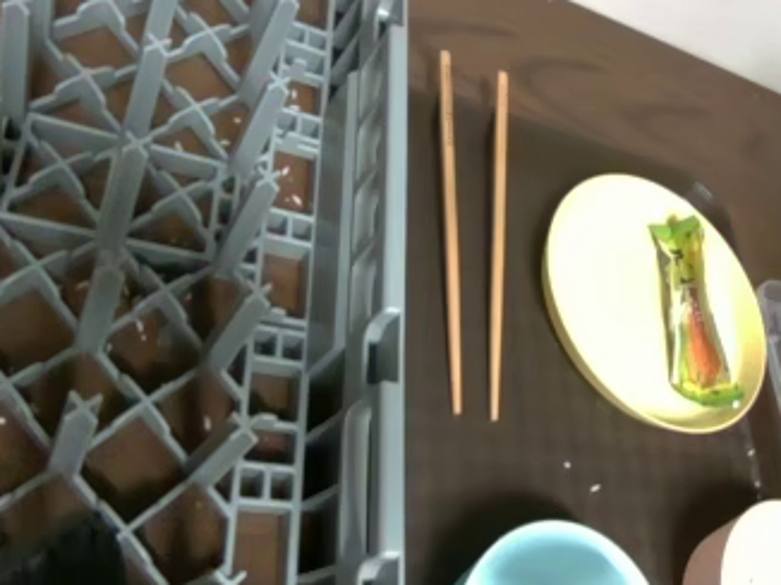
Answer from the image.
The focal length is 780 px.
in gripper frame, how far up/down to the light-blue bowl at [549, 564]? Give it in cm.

22.0 centimeters down

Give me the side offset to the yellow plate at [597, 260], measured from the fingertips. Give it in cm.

8.6 centimeters to the right

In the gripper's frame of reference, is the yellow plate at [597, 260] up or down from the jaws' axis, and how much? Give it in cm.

14.7 centimeters down

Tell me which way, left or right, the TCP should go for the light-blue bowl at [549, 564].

right

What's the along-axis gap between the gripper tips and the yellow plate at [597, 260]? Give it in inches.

15.8 inches

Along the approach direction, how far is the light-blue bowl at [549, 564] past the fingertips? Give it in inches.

8.2 inches

